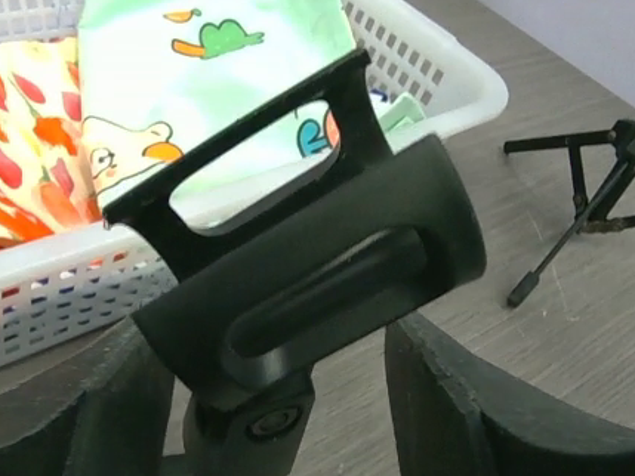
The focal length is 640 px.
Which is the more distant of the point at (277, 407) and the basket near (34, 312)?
The basket near (34, 312).
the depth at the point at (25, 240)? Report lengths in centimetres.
~25.7 centimeters.
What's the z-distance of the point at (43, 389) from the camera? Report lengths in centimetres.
~9.2 centimeters.
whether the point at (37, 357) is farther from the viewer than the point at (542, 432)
Yes.
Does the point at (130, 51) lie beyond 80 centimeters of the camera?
No.
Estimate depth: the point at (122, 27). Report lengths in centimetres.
~39.3 centimeters.
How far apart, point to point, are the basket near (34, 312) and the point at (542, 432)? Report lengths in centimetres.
~21.8 centimeters.
